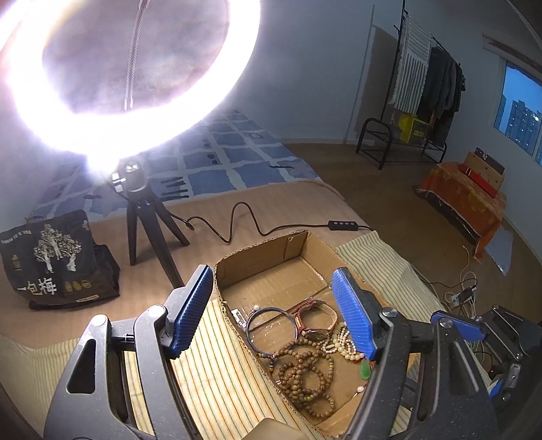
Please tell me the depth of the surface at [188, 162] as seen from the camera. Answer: 0.634 meters.
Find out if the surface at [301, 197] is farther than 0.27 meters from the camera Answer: Yes.
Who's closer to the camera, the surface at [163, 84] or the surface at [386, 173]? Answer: The surface at [163, 84].
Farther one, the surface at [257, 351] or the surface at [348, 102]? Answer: The surface at [348, 102].
